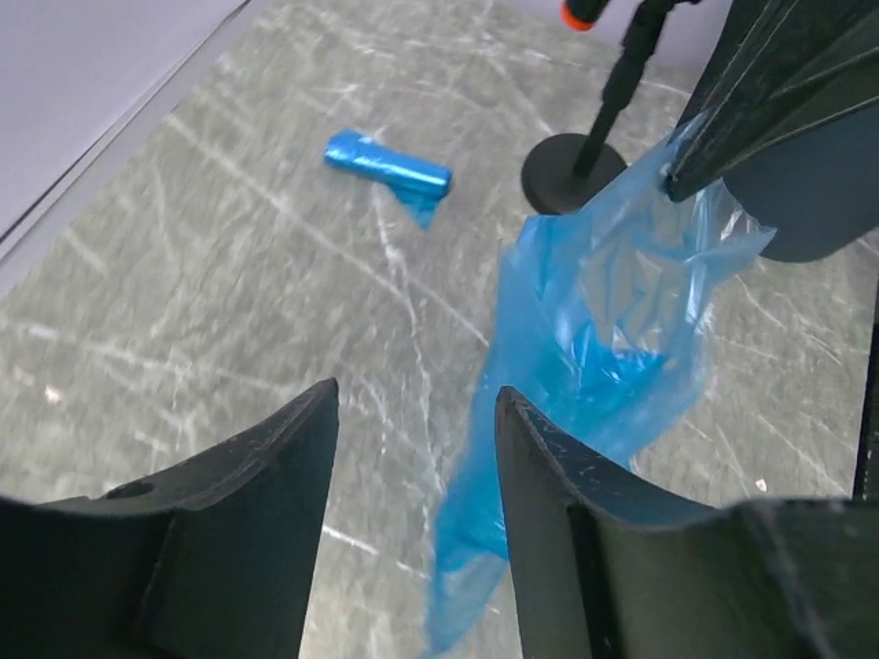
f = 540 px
Is it left or right that the blue trash bag at (606, 284) needs to move in order to be horizontally centred in the image? Answer: left
If you use the small blue roll as a reference, is the blue trash bag at (606, 284) on the left or the right in the photo? Answer: right
Moving 100 mm along the pointing direction, do the gripper's fingertips undershoot the blue trash bag at (606, 284)? Answer: nope
To get the small blue roll onto the blue trash bag at (606, 284), is the required image direction down or up? Answer: down
Is the small blue roll farther from or closer to the camera than the blue trash bag at (606, 284)? State which. Answer: farther
